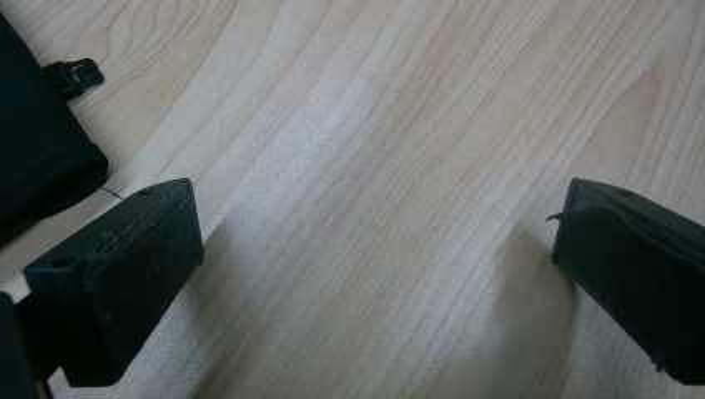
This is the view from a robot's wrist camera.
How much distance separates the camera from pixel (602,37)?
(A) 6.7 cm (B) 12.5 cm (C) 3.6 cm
B
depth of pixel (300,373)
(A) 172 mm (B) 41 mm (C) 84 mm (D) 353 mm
C
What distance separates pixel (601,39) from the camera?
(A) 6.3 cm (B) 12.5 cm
B
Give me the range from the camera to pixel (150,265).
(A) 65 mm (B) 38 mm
A
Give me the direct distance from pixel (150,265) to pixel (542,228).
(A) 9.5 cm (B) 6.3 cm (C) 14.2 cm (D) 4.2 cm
A
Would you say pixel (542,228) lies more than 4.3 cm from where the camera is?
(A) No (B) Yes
B
